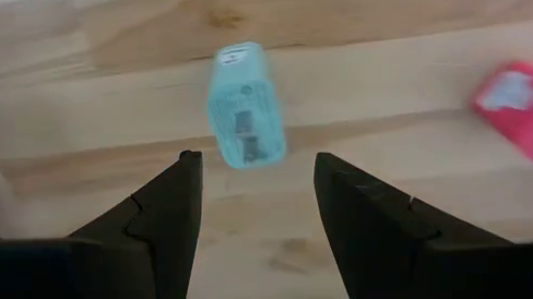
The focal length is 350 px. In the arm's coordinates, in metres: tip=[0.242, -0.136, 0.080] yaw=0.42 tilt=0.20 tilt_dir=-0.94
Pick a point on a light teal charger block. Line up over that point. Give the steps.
Light teal charger block: at (243, 104)
Where the gripper would land: (248, 99)
Error right in the picture ≈ -0.002 m
Error up in the picture ≈ -0.002 m
Picture right, in the arm's axes = (cos(yaw), sin(yaw)) = (cos(0.42), sin(0.42)) = (0.913, 0.408)
Picture up, in the arm's axes = (-sin(yaw), cos(yaw)) = (-0.408, 0.913)
Move = error right * picture right + error up * picture up = -0.002 * (0.913, 0.408) + (-0.002) * (-0.408, 0.913) = (-0.001, -0.003) m
Goal = tip + move = (0.242, -0.136) + (-0.001, -0.003) = (0.241, -0.139) m
Distance to move = sqrt((-0.001)^2 + (-0.003)^2) = 0.003 m
Lined up before the move (within 0.02 m)? 0.003 < 0.02, so yes
